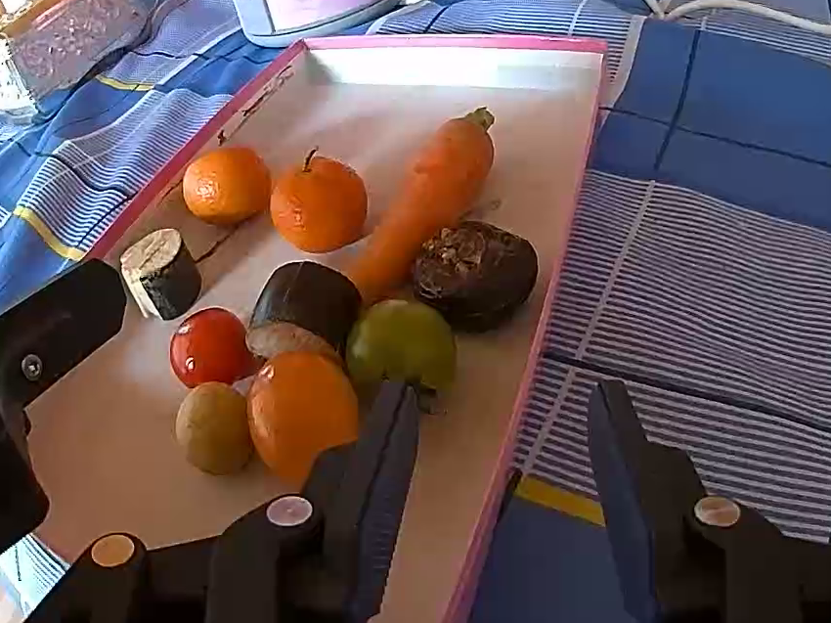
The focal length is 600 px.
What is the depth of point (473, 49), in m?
0.310
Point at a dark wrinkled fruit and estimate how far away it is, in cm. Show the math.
Pixel: (476, 275)
Opposite edges: (435, 237), (518, 308)
Size in the image = √((518 − 435)² + (308 − 237)²) = 109 px
Actual size ≈ 3.7 cm
Distance from the camera = focal length × actual size ÷ size in the image = 600 × 3.7 ÷ 109 = 20.4 cm
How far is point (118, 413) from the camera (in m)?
0.181
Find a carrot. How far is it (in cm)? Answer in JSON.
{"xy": [429, 195], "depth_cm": 22.4}
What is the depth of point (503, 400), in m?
0.180
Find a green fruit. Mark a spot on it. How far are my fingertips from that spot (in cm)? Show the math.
Where the fingertips would meet: pixel (505, 401), depth ≈ 12.9 cm
Green fruit: pixel (403, 348), depth ≈ 16.7 cm
Forward = object depth − fingertip depth = 16.7 − 12.9 = 3.8 cm
Right of the fingertips ≈ -2.9 cm
Down from the fingertips ≈ -0.5 cm
Total distance = √(forward² + right² + down²) = √(3.8² + (-2.9)² + (-0.5)²) = 4.8 cm
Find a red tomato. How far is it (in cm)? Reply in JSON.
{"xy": [212, 348], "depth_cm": 17.9}
